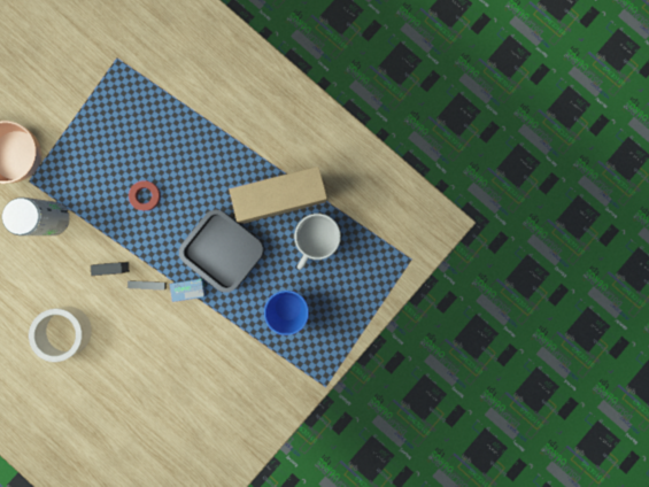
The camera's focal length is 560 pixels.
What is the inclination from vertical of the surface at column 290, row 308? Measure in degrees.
90
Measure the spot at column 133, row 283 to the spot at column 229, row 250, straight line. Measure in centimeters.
19
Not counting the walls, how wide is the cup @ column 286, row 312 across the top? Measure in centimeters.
7
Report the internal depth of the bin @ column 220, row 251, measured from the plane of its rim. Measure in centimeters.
4
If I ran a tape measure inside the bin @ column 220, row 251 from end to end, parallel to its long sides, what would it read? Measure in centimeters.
11
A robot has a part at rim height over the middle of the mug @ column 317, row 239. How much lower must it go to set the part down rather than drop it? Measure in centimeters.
6
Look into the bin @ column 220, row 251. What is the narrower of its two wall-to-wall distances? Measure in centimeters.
10
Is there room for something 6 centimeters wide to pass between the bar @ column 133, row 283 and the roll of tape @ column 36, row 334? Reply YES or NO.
YES.
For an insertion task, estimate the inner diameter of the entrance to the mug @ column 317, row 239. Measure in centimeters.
8
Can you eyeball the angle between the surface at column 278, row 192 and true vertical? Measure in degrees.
90
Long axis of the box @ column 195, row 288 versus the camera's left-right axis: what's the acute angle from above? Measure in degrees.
9
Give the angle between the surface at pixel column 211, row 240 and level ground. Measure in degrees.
0
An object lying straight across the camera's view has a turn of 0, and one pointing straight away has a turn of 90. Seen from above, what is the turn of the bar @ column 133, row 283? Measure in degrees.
3
